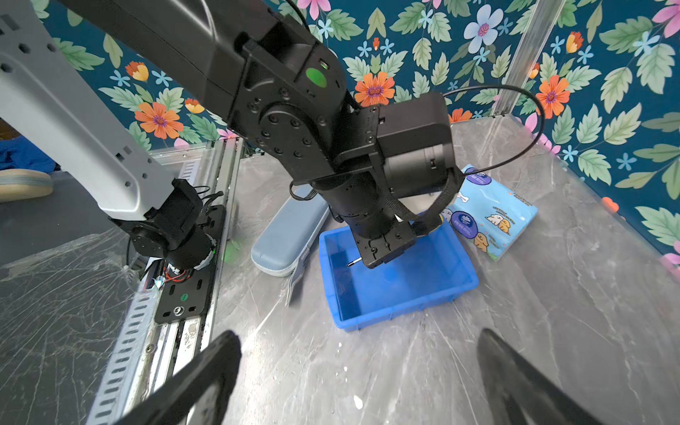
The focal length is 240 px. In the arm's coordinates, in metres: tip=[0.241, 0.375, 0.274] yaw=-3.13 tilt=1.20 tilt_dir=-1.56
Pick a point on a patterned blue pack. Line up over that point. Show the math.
Patterned blue pack: at (489, 214)
Spot straight below the gripper: (354, 403)
Offset right in the image: about 0.217 m
Offset up in the image: about 0.213 m
Image right, in the arm's axes = (cos(yaw), sin(yaw)) = (cos(-3.13), sin(-3.13)) = (-1.000, -0.012)
Image up, in the arm's axes = (-sin(yaw), cos(yaw)) = (0.012, -1.000)
Move = offset right * image right + offset up * image up = 0.217 * (-1.000, -0.012) + 0.213 * (0.012, -1.000) = (-0.214, -0.216) m
New position = tip + move = (0.241, 0.375) + (-0.214, -0.216) = (0.027, 0.159) m
Length of the move = sqrt((-0.214)^2 + (-0.216)^2) = 0.304 m
Lined up before moving (within 0.02 m)? 0.304 >= 0.02, so no
